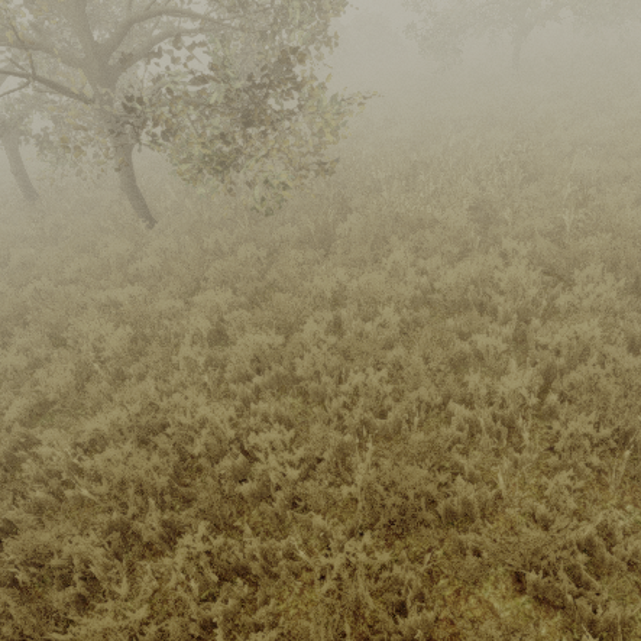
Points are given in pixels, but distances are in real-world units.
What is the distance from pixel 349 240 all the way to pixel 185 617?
6.73 metres

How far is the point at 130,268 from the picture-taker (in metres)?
8.79

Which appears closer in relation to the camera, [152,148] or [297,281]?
[297,281]

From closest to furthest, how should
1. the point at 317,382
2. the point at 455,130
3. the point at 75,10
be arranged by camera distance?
the point at 317,382 → the point at 75,10 → the point at 455,130

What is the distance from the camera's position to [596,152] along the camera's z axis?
10.8 m

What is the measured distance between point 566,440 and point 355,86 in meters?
22.9

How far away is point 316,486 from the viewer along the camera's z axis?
13.7 feet

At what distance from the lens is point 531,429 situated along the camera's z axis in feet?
15.1

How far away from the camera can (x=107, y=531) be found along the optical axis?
4312 millimetres

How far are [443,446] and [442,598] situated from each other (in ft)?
3.93

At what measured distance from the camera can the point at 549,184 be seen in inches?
345

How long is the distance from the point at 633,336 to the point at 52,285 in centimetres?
952

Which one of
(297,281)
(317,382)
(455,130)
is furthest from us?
(455,130)

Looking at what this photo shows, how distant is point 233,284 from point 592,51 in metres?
17.9

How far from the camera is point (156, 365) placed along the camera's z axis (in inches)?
244

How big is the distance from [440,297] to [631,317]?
7.53 feet

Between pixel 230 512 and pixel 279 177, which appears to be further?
pixel 279 177

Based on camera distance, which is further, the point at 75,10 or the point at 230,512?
the point at 75,10

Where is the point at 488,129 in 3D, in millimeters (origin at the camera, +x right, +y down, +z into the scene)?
(4504, -5066, 12770)

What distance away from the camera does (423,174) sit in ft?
32.8

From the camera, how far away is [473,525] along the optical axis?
368 centimetres
